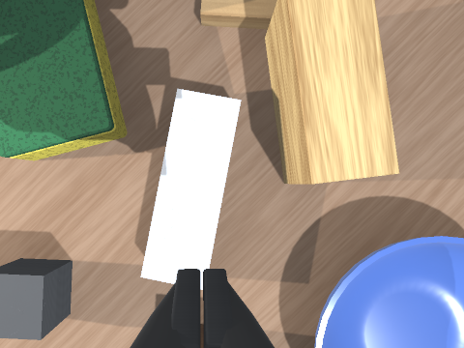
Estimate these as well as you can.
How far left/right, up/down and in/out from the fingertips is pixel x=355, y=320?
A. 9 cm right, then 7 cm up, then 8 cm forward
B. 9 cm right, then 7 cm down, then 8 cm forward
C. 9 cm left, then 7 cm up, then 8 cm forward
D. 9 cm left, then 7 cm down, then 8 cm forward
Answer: B
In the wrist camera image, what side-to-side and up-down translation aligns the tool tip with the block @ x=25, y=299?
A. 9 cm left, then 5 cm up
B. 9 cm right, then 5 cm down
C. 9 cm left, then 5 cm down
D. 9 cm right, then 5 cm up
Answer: C
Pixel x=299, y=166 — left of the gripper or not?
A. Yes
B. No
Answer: B
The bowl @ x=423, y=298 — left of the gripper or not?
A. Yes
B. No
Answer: B
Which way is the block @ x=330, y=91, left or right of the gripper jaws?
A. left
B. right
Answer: B
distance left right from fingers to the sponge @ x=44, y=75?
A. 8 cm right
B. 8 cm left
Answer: B
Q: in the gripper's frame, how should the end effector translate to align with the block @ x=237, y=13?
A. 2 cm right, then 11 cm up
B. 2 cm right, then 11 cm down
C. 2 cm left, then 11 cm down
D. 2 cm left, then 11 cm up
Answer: A
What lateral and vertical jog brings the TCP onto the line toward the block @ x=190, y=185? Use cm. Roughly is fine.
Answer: 1 cm left, then 1 cm up
